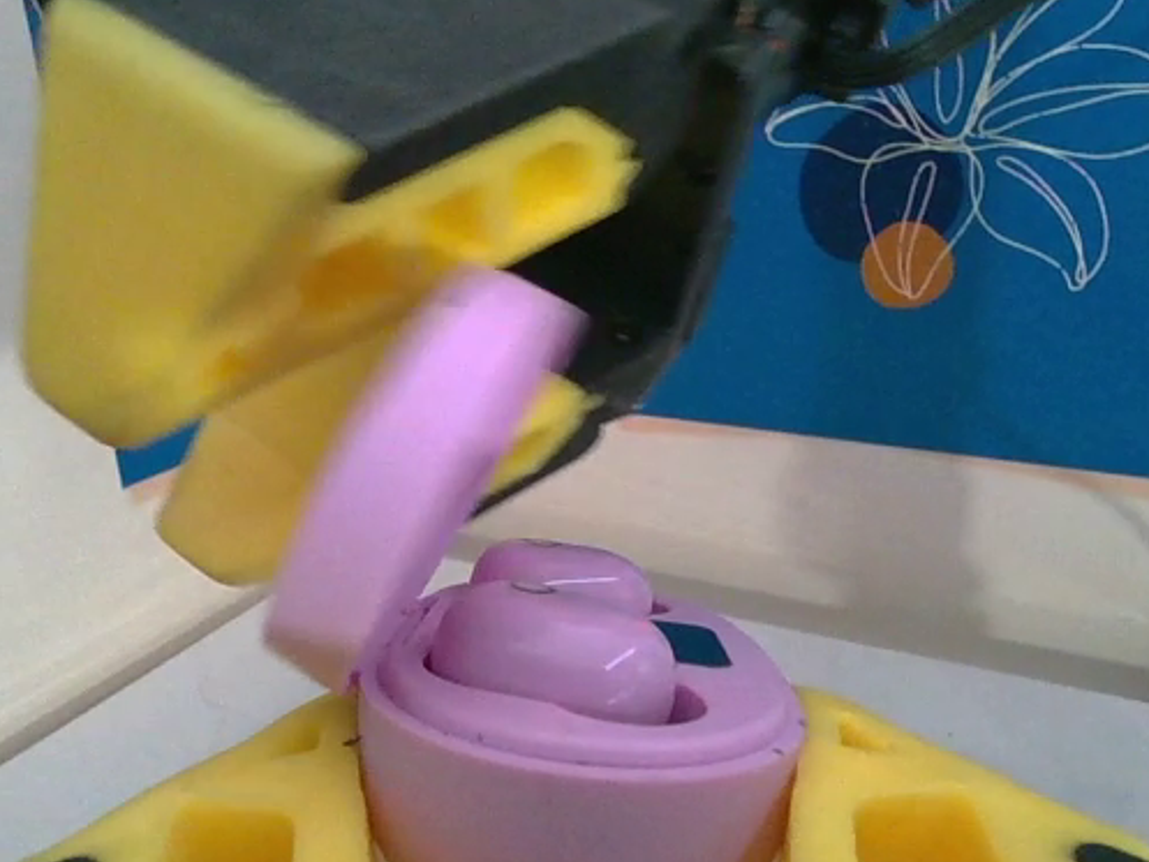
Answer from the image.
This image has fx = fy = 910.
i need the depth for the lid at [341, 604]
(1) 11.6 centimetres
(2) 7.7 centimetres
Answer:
2
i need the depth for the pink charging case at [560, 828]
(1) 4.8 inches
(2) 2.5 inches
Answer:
2
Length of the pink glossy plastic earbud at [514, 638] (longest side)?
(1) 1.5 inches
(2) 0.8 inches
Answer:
2
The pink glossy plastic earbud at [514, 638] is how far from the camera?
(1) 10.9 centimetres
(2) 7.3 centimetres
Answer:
2
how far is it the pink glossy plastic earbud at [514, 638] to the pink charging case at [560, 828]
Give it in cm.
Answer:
1.5 centimetres
